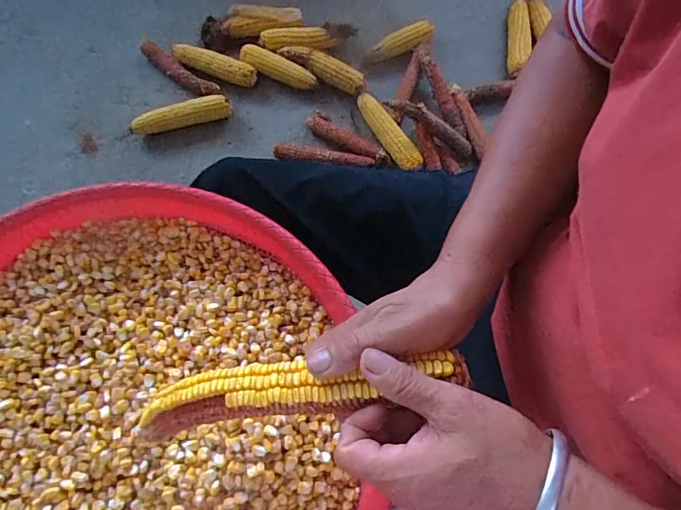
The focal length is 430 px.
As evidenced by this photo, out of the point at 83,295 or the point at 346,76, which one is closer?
the point at 83,295

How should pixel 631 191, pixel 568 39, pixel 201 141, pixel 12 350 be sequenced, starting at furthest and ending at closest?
pixel 201 141
pixel 12 350
pixel 568 39
pixel 631 191

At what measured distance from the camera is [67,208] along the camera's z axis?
1.338 ft

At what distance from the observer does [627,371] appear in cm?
21.5

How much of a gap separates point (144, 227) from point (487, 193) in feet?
1.094

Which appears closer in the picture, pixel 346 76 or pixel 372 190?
pixel 372 190

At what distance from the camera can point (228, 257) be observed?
0.432 meters

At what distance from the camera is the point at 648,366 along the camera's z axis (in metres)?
0.198

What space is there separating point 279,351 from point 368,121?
2.131 feet

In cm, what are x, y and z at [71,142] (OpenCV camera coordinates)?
(-58.0, -24.3, 91.7)

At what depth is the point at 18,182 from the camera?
89.4 cm

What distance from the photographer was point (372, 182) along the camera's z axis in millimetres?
469

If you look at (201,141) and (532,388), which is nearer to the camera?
(532,388)

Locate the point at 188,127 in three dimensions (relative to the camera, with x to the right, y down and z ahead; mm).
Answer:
(-328, -275, 920)

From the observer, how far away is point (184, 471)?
36.9cm

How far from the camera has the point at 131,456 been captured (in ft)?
1.230

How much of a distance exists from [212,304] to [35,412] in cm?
18.6

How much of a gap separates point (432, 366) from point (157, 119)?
2.759 feet

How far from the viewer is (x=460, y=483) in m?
0.230

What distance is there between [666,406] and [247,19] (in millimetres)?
1025

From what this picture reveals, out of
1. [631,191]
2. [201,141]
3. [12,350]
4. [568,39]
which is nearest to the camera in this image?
[631,191]

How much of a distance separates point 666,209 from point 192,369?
0.375 metres

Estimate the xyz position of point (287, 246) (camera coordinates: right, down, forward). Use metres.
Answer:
(-0.049, -0.008, 0.393)
